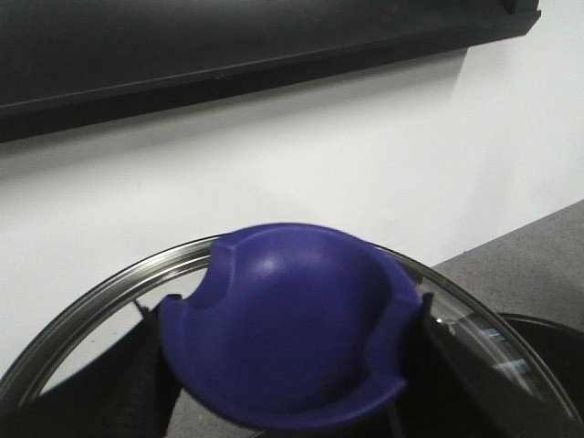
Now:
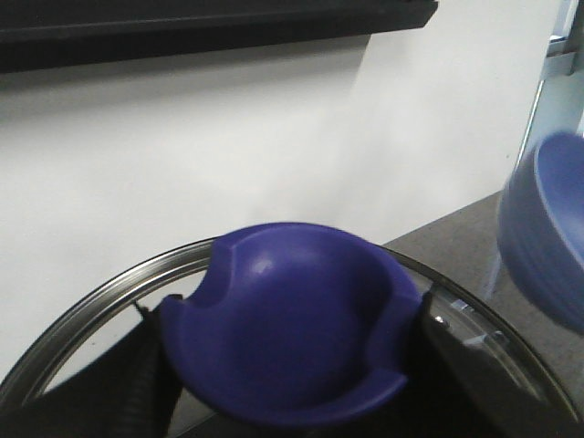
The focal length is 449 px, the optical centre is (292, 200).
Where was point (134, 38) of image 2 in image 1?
[268, 74]
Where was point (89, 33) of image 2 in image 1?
[236, 73]
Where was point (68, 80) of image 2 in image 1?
[210, 109]
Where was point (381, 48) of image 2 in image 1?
[483, 55]
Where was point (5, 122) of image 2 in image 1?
[162, 146]
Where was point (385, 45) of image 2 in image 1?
[487, 51]
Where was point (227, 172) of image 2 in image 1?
[334, 180]
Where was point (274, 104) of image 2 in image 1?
[377, 116]
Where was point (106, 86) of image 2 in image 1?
[237, 111]
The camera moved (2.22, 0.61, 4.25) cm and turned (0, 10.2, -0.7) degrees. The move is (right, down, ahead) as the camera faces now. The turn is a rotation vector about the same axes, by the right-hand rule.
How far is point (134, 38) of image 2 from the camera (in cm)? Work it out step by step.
Match in image 1: (268, 74)
Lens distortion: small
Corrected for the turn = (268, 74) rotated by (0, -10.2, 0.7) degrees = (188, 70)
Parallax in x = 188 - 134 = 54 px
Pixels from centre = 188 - 292 = -104 px
Depth = (focal length * move right - pixels from centre * move ahead) / parallax = (449 * 2.22 - (-104) * 4.25) / 54 = (996.78 - (-442)) / 54 = 1438.78 / 54 = 26.6 cm
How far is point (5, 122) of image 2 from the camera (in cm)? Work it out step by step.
Match in image 1: (162, 146)
Lens distortion: small
Corrected for the turn = (162, 146) rotated by (0, -10.2, 0.7) degrees = (70, 140)
Parallax in x = 70 - 5 = 65 px
Pixels from centre = 70 - 292 = -222 px
Depth = (focal length * move right - pixels from centre * move ahead) / parallax = (449 * 2.22 - (-222) * 4.25) / 65 = (996.78 - (-943.5)) / 65 = 1940.28 / 65 = 29.9 cm
